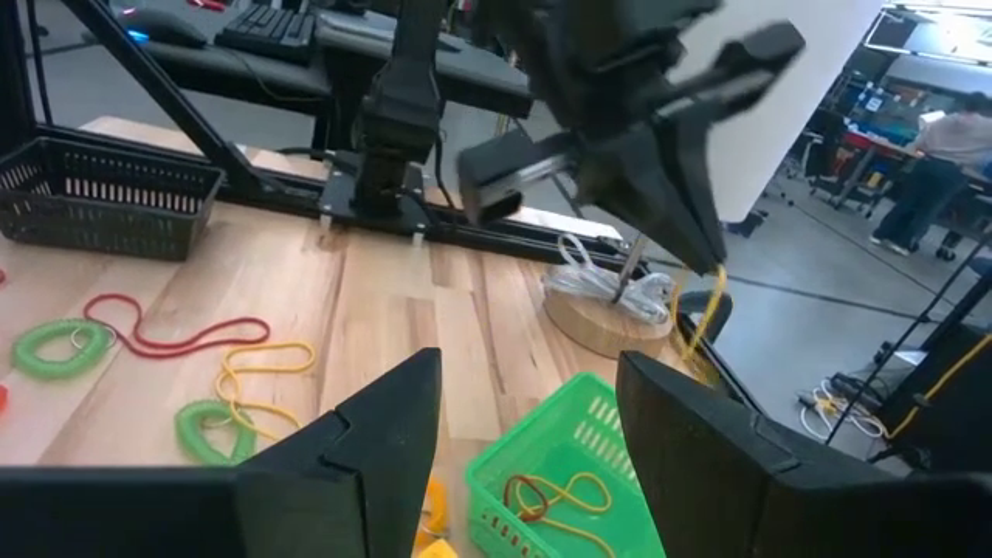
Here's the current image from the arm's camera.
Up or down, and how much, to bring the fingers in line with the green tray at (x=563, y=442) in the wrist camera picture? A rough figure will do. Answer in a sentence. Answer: I'd say 195 millimetres down.
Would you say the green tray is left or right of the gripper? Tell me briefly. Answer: The green tray? right.
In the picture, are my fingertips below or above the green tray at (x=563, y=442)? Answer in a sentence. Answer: In the picture, the fingertips are above the green tray at (x=563, y=442).
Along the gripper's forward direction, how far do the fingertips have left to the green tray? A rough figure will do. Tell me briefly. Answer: 223 millimetres along the approach axis.
